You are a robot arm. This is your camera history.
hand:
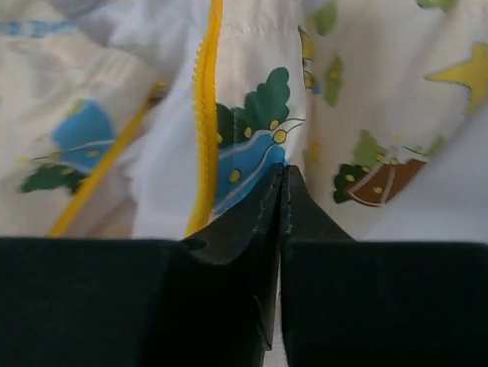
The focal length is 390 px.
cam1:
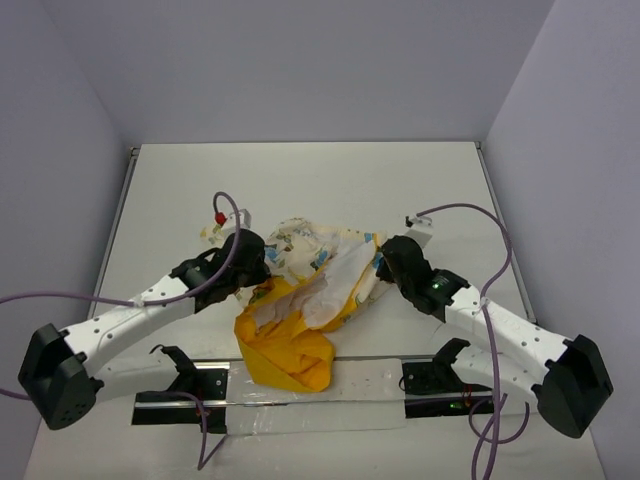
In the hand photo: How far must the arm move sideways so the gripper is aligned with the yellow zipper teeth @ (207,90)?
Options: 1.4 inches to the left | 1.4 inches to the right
1.4 inches to the left
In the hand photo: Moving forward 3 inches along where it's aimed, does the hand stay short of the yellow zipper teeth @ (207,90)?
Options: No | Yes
No
